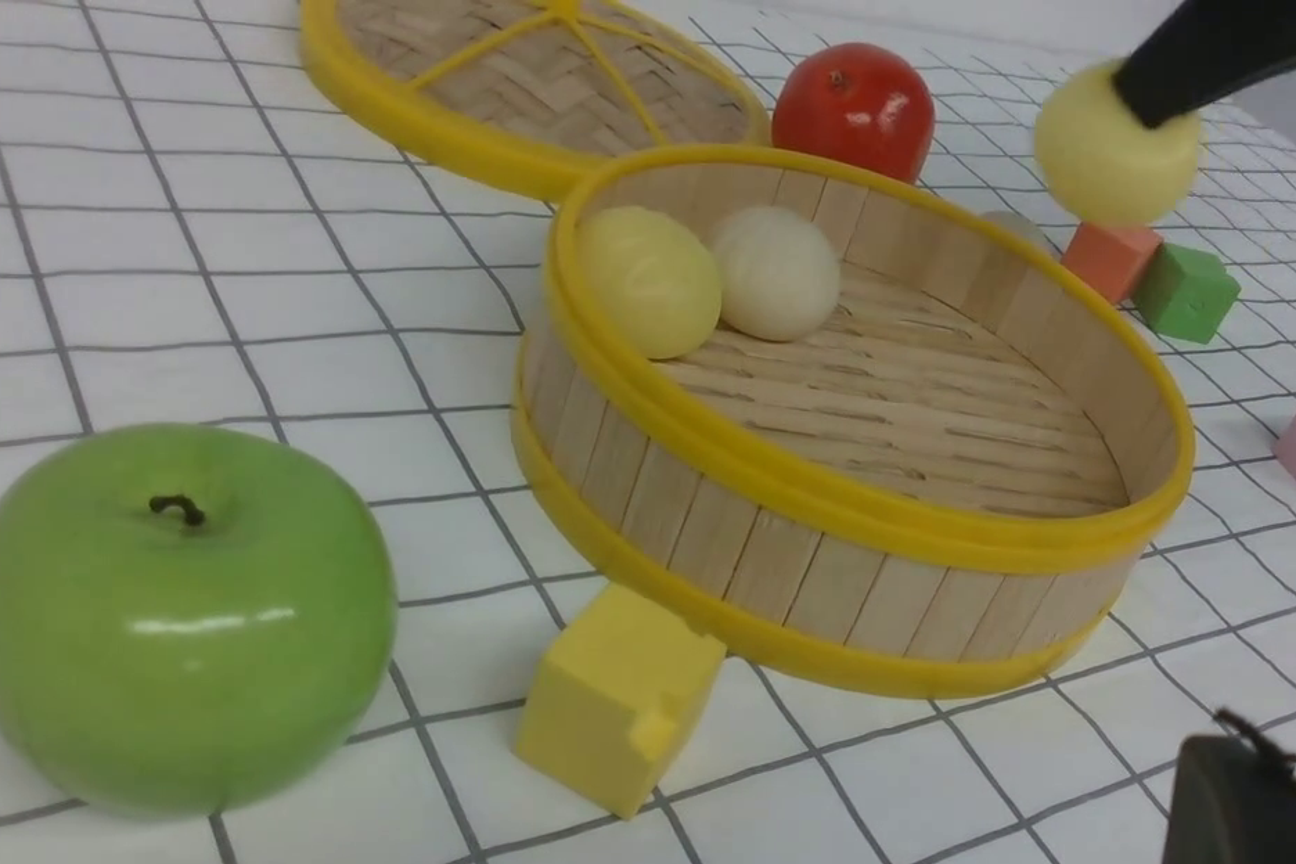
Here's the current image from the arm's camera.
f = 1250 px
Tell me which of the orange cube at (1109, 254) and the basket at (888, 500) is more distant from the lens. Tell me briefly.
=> Probably the orange cube.
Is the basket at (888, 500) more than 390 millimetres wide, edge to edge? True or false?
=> false
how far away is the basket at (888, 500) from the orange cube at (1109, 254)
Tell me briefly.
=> About 354 millimetres, straight-line.
